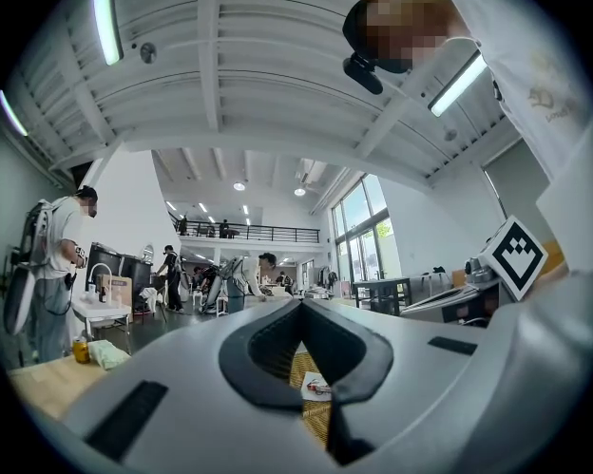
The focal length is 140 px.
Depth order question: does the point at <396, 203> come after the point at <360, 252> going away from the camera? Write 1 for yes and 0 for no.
0
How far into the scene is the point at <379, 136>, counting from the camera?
The camera is 136 cm from the point at <379, 136>.
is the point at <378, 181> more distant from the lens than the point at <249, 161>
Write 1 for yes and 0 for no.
0
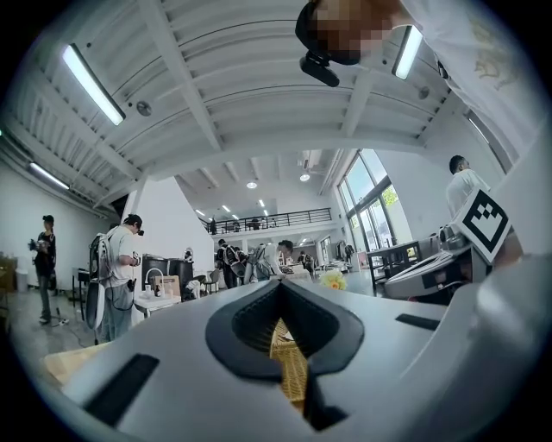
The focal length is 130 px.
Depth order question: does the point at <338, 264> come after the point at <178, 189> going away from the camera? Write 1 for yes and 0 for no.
1
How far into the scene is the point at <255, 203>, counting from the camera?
The camera is 631 cm from the point at <255, 203>.
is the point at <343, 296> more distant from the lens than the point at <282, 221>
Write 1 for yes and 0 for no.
0
